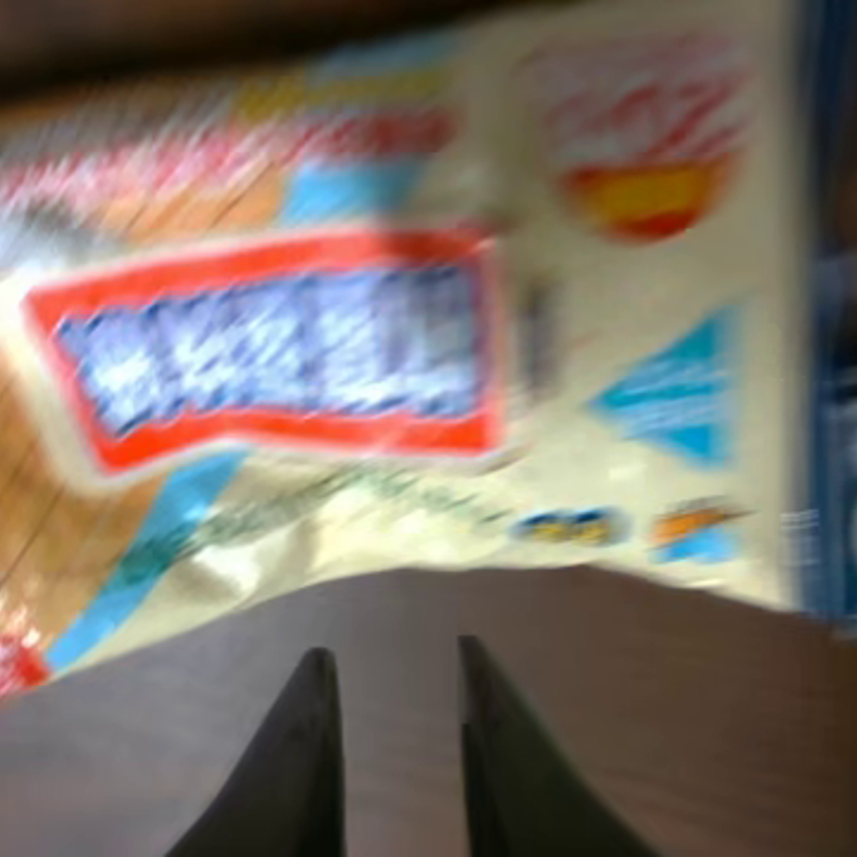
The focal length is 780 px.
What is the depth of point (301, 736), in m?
0.070
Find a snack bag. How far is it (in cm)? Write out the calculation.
Position in the image: (346, 313)
Edge pixels: (245, 69), (315, 580)
Apparent size = √((315 − 245)² + (580 − 69)²) = 516 px
Real size ≈ 11.5 cm
Depth = focal length × real size / apparent size = 780 × 11.5 / 516 = 17.4 cm
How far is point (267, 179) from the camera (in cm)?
15.0
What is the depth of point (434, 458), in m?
0.173
